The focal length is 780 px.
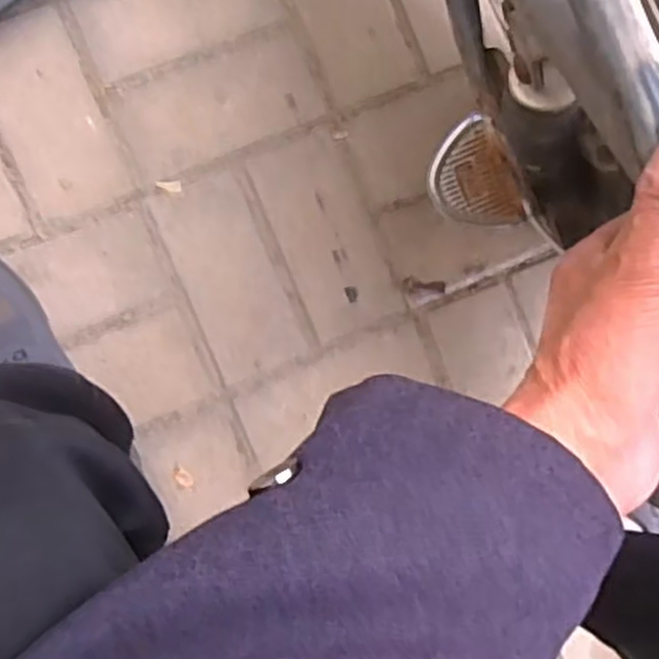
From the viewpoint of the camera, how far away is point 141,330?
2.356ft

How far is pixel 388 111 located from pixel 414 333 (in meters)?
0.220

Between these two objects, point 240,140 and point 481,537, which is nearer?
point 481,537

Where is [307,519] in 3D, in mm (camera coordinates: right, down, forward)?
(-7, 56, 234)

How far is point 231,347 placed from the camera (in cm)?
73.2

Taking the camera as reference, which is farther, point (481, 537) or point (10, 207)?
point (10, 207)

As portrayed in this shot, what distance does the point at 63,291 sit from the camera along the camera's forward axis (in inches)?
27.30

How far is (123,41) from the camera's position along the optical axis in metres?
0.701

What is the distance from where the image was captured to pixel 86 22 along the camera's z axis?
69.1 cm

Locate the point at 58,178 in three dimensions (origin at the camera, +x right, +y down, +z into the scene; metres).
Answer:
(-0.247, -0.138, 0.690)

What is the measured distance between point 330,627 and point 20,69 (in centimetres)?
62.1

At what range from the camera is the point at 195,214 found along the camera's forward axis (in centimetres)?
72.3

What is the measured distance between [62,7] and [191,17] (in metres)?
0.118

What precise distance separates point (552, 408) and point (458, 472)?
4.9 centimetres

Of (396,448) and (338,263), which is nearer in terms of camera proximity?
(396,448)

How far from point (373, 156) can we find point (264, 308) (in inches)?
7.18

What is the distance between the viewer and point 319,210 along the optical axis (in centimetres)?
74.3

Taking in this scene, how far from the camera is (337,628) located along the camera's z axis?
23.0cm

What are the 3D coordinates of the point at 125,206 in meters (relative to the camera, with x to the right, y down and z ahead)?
(-0.190, -0.114, 0.708)

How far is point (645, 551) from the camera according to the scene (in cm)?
65.9

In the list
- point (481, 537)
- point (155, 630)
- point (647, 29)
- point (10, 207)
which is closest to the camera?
point (155, 630)

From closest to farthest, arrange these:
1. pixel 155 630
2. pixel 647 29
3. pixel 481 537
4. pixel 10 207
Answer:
pixel 155 630 → pixel 481 537 → pixel 647 29 → pixel 10 207

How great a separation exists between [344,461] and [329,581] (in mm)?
40
